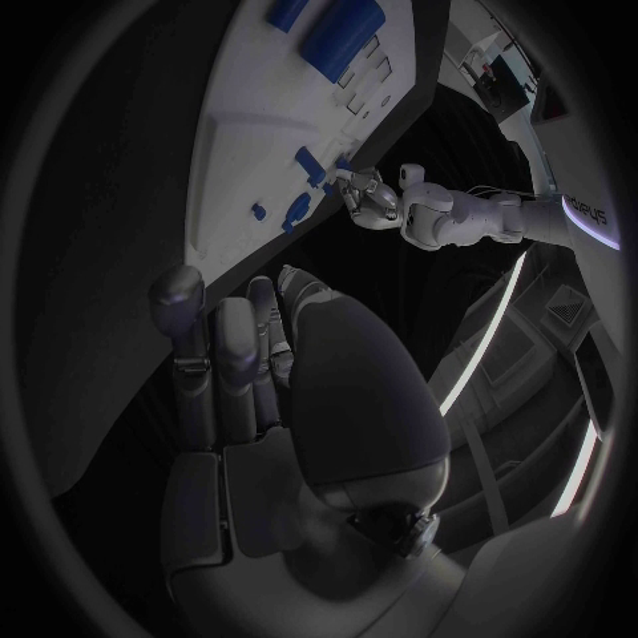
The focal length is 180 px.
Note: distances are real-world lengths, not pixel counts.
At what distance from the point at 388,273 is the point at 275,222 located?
0.77 m

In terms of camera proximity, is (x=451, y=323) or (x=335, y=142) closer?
(x=335, y=142)

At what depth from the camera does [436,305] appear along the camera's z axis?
979mm

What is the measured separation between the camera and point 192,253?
0.556 feet

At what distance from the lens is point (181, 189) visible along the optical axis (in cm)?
11.0

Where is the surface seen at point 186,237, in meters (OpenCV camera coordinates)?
(-0.129, -0.066, 0.148)

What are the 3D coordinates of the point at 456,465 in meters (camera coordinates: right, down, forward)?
(1.871, 1.555, 1.603)

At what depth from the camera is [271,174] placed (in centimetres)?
16.6

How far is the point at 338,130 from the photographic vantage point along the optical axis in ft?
0.67

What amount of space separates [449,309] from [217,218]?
1325 mm

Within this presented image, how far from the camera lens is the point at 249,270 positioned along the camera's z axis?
0.40 meters

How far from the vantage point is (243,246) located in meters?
0.28

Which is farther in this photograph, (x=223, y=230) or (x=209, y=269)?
(x=209, y=269)

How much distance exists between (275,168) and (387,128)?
0.38 m

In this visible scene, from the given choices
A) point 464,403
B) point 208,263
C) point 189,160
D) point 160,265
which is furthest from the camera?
point 464,403

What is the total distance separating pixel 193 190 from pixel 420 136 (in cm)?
120.9

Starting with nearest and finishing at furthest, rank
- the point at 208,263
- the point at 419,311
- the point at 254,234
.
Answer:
the point at 208,263, the point at 254,234, the point at 419,311

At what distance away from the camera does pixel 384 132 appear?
34.8cm

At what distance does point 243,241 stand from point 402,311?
0.94m

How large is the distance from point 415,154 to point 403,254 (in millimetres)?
487

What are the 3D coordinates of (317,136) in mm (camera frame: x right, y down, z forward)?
(3, -169, 167)

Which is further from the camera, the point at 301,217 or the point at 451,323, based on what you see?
the point at 451,323

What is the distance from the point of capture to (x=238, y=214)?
17.4 cm
